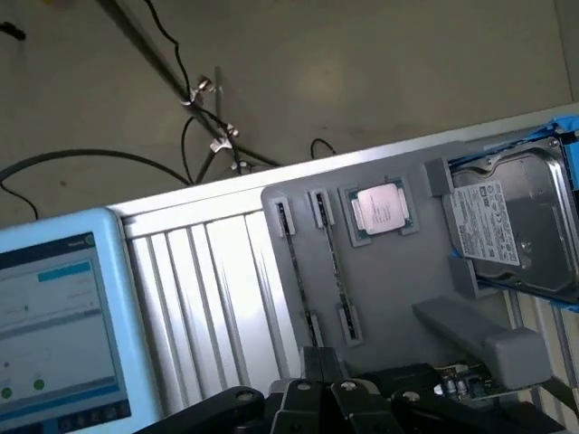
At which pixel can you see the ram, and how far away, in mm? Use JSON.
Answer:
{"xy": [334, 266], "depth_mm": 335}

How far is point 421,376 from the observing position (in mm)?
282

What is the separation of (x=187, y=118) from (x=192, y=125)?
29 millimetres

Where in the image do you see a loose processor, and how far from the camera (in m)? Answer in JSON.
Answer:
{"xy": [380, 211], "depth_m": 0.327}

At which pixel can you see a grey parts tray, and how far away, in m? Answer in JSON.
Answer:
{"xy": [398, 281], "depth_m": 0.340}

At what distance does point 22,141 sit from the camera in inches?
46.78

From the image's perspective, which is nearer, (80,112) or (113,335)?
(113,335)

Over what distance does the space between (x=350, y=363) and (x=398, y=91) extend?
43.41 inches

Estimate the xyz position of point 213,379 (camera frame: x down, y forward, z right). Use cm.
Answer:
(15.3, 34.2, -7.3)

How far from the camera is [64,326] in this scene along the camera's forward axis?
12.10 inches

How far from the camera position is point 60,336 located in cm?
30.7

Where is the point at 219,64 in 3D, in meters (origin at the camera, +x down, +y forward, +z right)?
(-0.533, 1.205, -0.236)

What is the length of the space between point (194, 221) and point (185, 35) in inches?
43.34

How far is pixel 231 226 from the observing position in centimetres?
34.7

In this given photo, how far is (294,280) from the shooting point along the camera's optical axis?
33.6cm

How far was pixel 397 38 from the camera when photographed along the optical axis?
1225 millimetres

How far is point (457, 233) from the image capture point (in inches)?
12.70

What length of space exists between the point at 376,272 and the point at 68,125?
124.7cm

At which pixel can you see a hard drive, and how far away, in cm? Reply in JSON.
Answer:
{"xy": [507, 231], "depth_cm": 25.0}

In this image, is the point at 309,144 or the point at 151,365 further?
the point at 309,144

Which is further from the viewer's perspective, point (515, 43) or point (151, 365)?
point (515, 43)
